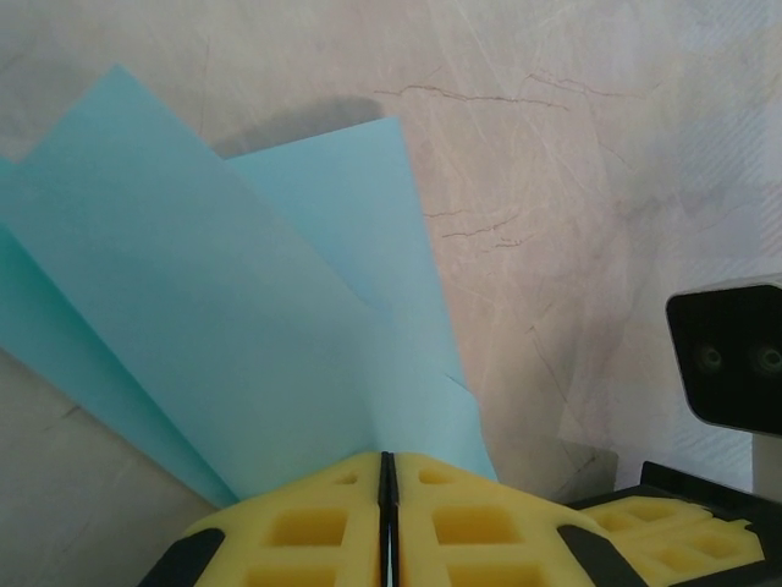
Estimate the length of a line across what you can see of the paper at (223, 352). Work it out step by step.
Real span: about 3.3 cm
Opposite edges: (166, 413), (316, 255)
Span in pixels = sqrt((316 - 166)^2 + (413 - 255)^2) = 218 px
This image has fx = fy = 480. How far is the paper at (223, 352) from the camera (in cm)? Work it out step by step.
Depth = focal length * real span / span in pixels = 480 * 3.3 / 218 = 7.3 cm
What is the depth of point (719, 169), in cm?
22.9
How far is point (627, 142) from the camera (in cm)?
16.5
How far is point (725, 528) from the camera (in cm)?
11.3
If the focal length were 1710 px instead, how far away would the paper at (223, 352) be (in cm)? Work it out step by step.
Depth = focal length * real span / span in pixels = 1710 * 3.3 / 218 = 25.9 cm
